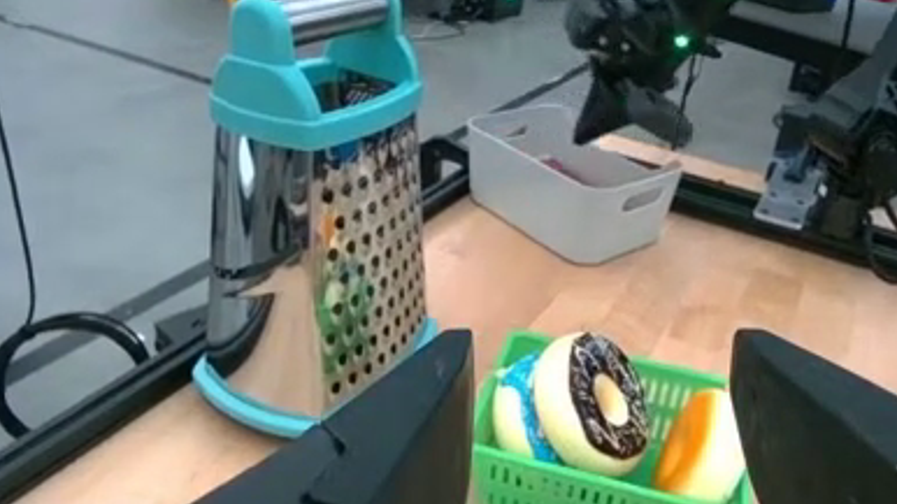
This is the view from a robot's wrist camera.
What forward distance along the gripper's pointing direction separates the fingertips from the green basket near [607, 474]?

9.2 inches more.

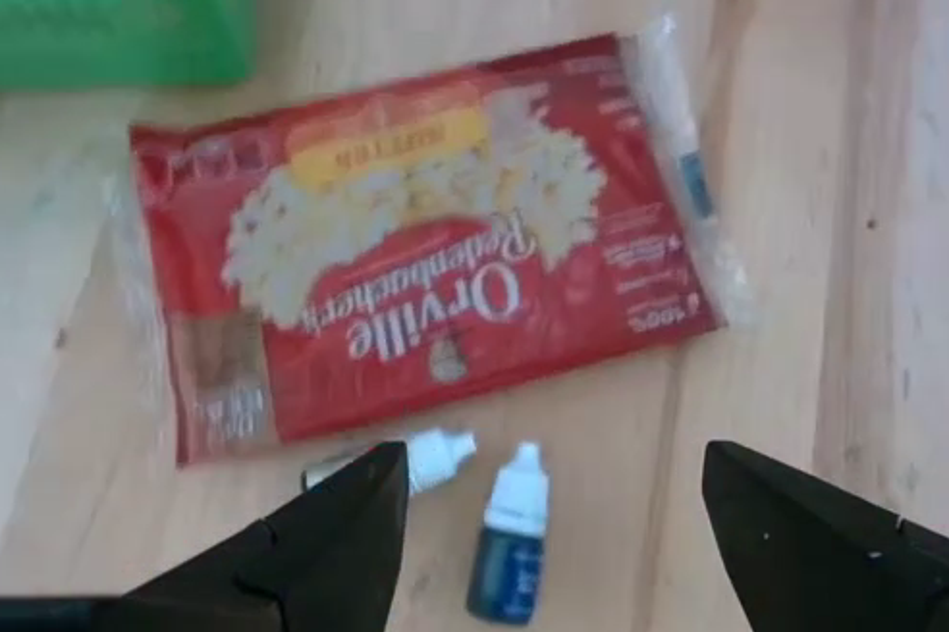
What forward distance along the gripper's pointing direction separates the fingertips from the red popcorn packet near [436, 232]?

3.7 inches more.

